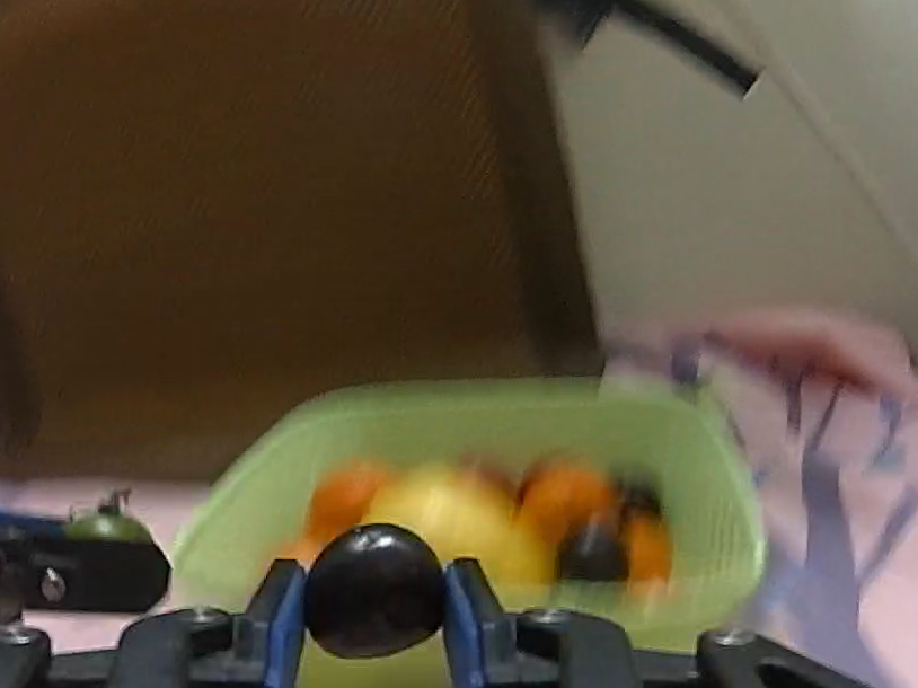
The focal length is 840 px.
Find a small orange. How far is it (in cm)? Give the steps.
Pixel: (330, 500)
Edge pixels: (312, 536), (372, 461)
Size in the image = √((372 − 312)² + (536 − 461)²) = 96 px
True size ≈ 3.5 cm
Distance from the camera = focal length × true size ÷ size in the image = 840 × 3.5 ÷ 96 = 30.6 cm
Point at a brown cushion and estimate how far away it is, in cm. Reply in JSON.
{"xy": [249, 148], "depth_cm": 45.5}
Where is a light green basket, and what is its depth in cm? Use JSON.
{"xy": [505, 423], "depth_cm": 35.9}
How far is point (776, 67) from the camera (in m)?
0.416
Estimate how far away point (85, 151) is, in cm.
47.3
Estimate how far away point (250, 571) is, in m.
0.283
